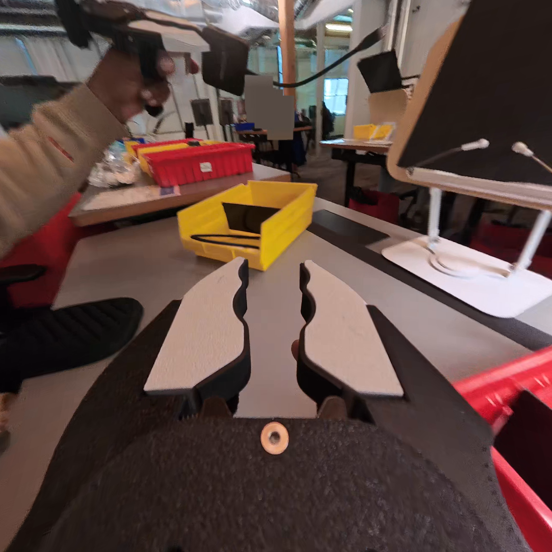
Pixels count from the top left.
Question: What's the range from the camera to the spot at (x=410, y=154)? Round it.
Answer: 40cm

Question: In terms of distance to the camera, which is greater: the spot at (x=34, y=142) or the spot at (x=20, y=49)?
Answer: the spot at (x=20, y=49)

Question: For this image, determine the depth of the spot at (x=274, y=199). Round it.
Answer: 67cm

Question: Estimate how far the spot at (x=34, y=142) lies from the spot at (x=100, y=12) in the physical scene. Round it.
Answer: 18cm

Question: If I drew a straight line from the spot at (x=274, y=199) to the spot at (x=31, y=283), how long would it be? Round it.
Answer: 77cm

